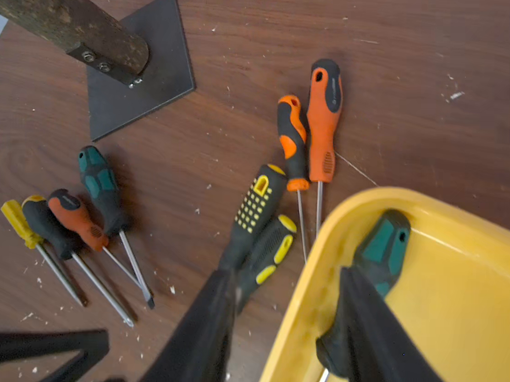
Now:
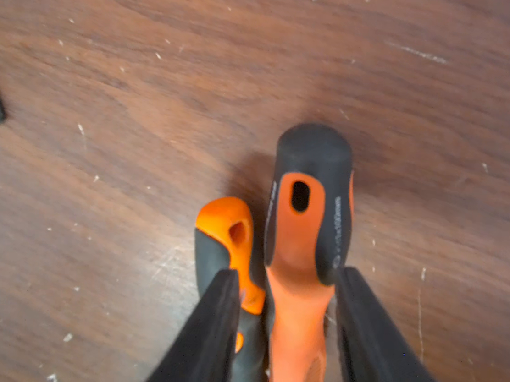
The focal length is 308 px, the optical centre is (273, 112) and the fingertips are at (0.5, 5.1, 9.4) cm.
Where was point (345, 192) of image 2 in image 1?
[336, 77]
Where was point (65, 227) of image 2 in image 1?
[215, 131]
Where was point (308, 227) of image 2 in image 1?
[322, 87]
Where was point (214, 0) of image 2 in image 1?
[287, 34]
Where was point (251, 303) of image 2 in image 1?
[300, 130]
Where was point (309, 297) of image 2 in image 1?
[324, 118]
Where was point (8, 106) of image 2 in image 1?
[197, 83]
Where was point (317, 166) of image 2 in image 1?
[325, 67]
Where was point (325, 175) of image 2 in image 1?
[328, 70]
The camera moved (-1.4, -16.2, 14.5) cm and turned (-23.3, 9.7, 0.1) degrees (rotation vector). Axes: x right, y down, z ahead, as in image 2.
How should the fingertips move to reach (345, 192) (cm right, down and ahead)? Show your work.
In image 1: (336, 77)
Lens distortion: small
Corrected for the turn = (336, 77) rotated by (23.3, -9.7, -0.1) degrees = (287, -62)
Disparity in y = -62 - 192 = -254 px
Pixels from centre = -62 - 112 = -174 px
Depth = (focal length * move down - pixels from centre * move ahead) / disparity = (308 * (-16.2) - (-174) * 14.5) / (-254) = (-4989.6 - (-2523)) / (-254) = -2466.6 / (-254) = 9.7 cm
Right of the camera = (x - centre x) * depth / focal length = (345 - 273) * 9.7 / 308 = 2.3 cm
Down from the camera = (y - centre y) * depth / focal length = (192 - 112) * 9.7 / 308 = 2.5 cm
From the fingertips = (right, down, depth) - fingertips = (2.3, 2.5, 9.7) - (0.5, 5.1, 9.4) = (1.8, -2.6, 0.3) cm
Would closing now pinch that exact spot? no
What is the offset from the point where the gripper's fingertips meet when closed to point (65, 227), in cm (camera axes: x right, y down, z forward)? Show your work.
In image 1: (215, 131)
Lens distortion: small
Corrected for the turn = (215, 131) rotated by (23.3, -9.7, -0.1) degrees = (152, -1)
Disparity in y = -1 - 227 = -228 px
Pixels from centre = -1 - 112 = -113 px
Depth = (focal length * move down - pixels from centre * move ahead) / disparity = (308 * (-16.2) - (-113) * 14.5) / (-228) = (-4989.6 - (-1638.5)) / (-228) = -3351.1 / (-228) = 14.7 cm
Right of the camera ≈ -10.0 cm
Down from the camera ≈ 5.2 cm
From the fingertips = (right, down, depth) - fingertips = (-10.0, 5.2, 14.7) - (0.5, 5.1, 9.4) = (-10.5, 0.1, 5.3) cm
Would closing now pinch that exact spot? no
